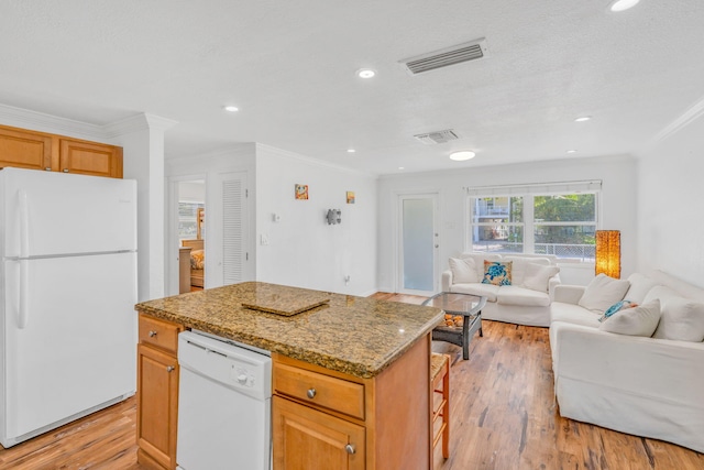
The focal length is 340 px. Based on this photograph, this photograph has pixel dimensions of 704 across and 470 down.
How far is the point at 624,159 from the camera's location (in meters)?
4.66

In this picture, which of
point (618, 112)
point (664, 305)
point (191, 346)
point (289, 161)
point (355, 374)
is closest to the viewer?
point (355, 374)

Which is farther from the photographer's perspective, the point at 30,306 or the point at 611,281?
the point at 611,281

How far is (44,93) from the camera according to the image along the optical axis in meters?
2.36

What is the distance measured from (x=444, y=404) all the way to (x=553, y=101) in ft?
7.53

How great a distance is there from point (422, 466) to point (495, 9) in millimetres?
2008

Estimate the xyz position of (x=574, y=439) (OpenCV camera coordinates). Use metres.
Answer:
(1.44, 1.32, 2.18)

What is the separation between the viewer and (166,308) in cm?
178

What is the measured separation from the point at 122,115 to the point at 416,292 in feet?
16.9

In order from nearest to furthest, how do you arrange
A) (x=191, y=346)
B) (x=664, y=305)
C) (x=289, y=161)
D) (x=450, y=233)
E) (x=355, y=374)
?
(x=355, y=374), (x=191, y=346), (x=664, y=305), (x=289, y=161), (x=450, y=233)

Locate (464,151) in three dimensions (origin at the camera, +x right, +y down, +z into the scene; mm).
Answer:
(1399, -1037, 4191)

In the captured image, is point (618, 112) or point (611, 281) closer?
point (618, 112)

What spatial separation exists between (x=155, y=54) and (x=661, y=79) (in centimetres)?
308

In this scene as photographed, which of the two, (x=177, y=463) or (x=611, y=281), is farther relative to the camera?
(x=611, y=281)

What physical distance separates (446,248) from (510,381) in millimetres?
3175

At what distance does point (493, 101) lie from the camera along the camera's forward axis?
255 cm

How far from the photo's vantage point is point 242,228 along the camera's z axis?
158 inches

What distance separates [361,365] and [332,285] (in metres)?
4.20

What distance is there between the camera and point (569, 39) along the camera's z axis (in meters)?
1.67

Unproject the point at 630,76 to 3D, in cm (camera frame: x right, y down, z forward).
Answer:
(175, -99, 212)

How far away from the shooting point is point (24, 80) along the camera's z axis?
84.9 inches

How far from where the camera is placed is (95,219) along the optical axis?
8.08 ft

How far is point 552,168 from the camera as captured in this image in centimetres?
509
